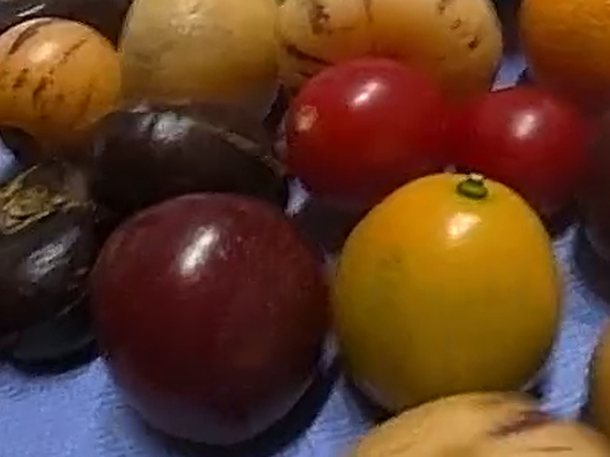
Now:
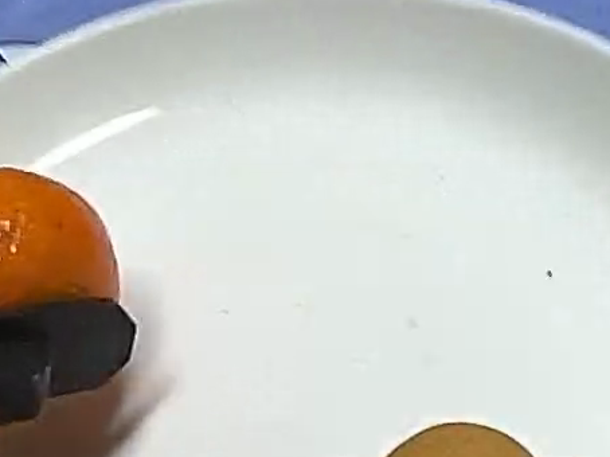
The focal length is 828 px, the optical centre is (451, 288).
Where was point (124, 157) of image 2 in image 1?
out of view
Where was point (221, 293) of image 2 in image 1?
out of view
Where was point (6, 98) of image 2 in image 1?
out of view
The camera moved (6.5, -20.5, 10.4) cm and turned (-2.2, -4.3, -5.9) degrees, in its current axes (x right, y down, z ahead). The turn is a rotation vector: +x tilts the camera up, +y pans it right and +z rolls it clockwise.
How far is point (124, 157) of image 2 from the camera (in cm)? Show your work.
Match in image 1: out of view, so can't triangulate
Depth by eye ≈ 20.7 cm
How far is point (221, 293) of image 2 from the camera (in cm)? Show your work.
Match in image 1: out of view, so can't triangulate
Depth by eye ≈ 18.7 cm
